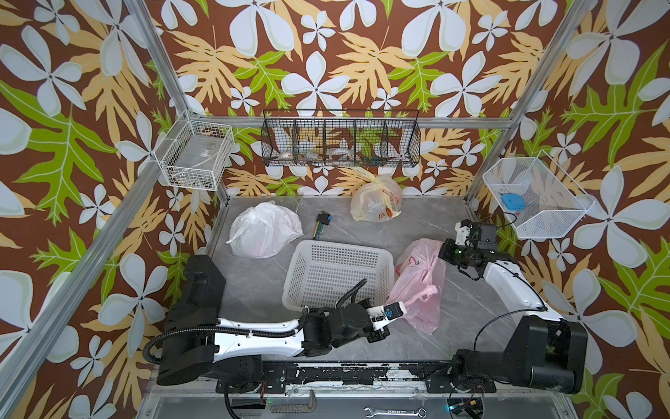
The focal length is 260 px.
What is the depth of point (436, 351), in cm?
81.4
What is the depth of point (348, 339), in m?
0.584
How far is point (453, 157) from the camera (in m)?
1.092
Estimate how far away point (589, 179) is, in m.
0.666
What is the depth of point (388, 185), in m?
1.101
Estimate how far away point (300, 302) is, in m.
0.899
